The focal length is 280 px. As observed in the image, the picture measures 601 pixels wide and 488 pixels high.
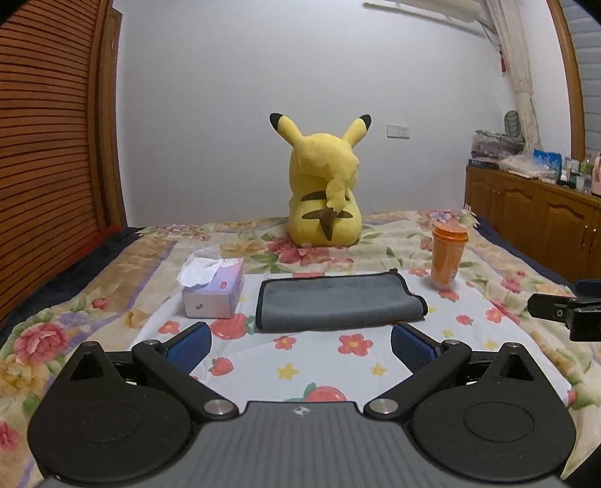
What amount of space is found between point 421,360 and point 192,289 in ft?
1.416

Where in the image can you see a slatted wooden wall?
(45,150)

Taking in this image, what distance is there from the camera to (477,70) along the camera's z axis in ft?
4.853

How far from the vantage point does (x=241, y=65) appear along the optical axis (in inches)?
57.28

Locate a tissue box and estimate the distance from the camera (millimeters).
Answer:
[214, 289], 464 millimeters

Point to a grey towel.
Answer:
[334,303]

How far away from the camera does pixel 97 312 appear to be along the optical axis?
466 mm

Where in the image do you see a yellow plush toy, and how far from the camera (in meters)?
[325, 187], 0.816 meters

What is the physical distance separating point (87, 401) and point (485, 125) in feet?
7.999

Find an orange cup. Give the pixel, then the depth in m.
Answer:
(447, 257), 0.534 m

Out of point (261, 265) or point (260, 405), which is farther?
point (261, 265)

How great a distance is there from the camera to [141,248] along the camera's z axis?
78.7 centimetres

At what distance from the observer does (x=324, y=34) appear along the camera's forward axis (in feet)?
4.612

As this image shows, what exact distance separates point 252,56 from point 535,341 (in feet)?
6.449

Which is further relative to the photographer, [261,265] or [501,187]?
[501,187]

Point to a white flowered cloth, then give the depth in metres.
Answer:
[319,360], 0.382 metres

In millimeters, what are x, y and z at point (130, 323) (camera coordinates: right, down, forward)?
(-343, 127, 470)

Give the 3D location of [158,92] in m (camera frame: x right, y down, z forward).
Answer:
(-0.978, -1.129, 1.457)

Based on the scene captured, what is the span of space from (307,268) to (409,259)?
296 millimetres

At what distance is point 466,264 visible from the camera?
0.713 metres

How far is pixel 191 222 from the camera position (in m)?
1.831

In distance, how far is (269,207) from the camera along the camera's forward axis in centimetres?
183.8

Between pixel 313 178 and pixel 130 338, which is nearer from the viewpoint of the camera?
pixel 130 338
